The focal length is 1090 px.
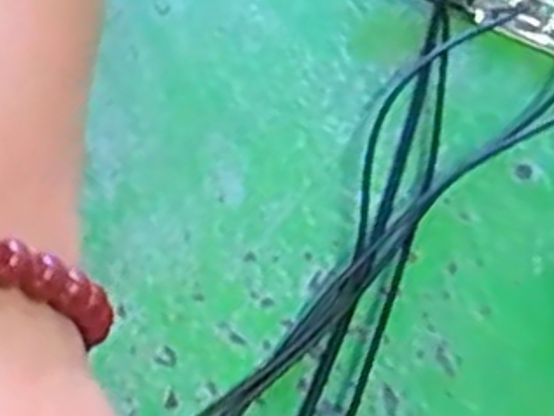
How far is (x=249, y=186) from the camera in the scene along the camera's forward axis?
0.274 m

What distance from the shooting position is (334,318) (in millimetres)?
260

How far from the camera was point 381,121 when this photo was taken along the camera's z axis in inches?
11.42

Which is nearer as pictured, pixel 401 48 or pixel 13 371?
pixel 13 371

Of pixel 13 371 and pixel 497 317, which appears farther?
pixel 497 317

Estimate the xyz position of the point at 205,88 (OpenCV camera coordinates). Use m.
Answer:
(-0.019, -0.031, 0.284)

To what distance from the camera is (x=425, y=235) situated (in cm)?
27.5

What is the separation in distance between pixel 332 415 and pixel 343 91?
8.7cm

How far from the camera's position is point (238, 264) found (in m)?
0.263

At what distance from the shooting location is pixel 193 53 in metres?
0.289

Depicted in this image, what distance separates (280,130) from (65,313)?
105mm

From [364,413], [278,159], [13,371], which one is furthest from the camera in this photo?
[278,159]

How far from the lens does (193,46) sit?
290 millimetres

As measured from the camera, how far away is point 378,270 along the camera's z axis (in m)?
0.267

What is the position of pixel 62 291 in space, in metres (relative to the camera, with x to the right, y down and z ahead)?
(-0.037, 0.015, 0.189)

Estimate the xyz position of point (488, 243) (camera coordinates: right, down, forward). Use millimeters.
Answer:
(51, 9, 279)

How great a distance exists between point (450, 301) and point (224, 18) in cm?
9.5

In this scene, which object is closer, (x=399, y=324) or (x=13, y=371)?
(x=13, y=371)

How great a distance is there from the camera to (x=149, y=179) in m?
0.269

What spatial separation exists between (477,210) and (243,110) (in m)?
0.063

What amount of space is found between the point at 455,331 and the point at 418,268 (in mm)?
17

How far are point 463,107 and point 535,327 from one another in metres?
0.060

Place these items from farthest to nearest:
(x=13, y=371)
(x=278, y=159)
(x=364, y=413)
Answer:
1. (x=278, y=159)
2. (x=364, y=413)
3. (x=13, y=371)
